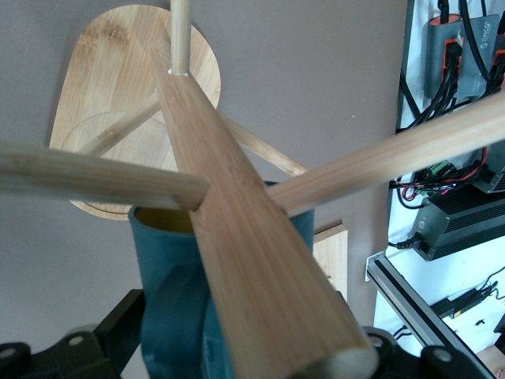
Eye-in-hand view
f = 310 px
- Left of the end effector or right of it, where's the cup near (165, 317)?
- Left
